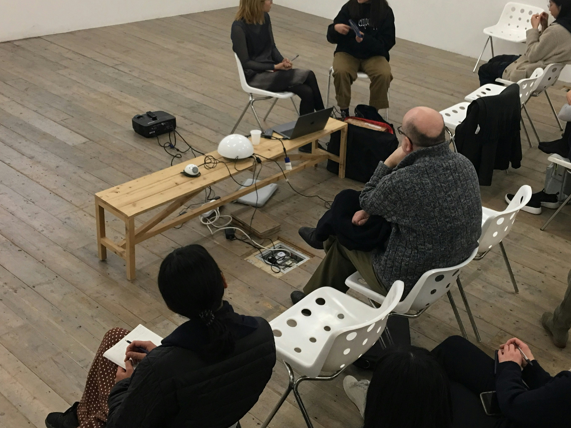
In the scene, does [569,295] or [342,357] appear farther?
[569,295]

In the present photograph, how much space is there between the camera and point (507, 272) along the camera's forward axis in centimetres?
385

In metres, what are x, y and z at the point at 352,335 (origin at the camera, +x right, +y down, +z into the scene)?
(0.23, 0.42, 2.29)

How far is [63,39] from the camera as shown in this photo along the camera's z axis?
715cm

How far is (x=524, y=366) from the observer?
2294 mm

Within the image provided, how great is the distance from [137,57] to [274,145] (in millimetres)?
3180

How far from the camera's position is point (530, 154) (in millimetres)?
5263

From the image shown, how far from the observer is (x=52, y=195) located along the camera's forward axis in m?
4.32

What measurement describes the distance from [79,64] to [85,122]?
145cm

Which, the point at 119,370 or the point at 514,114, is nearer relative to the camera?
the point at 119,370

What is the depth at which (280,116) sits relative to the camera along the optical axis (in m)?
5.69

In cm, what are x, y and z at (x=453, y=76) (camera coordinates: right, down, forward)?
(176, -144, 683)

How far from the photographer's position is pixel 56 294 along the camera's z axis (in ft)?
11.4

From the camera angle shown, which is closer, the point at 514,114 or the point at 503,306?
the point at 503,306

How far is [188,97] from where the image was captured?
5.88 metres

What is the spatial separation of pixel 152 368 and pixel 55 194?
269 cm

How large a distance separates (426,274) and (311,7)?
22.0 ft

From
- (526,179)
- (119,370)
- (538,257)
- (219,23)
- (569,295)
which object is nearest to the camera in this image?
(119,370)

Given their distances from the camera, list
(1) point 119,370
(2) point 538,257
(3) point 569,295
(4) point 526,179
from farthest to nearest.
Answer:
(4) point 526,179 > (2) point 538,257 > (3) point 569,295 > (1) point 119,370

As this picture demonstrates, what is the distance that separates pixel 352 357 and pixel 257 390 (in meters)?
0.48

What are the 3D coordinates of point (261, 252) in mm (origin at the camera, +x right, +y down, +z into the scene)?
(-137, 222, 3903)

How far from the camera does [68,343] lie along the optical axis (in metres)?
3.17

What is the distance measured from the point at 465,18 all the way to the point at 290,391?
19.2 feet
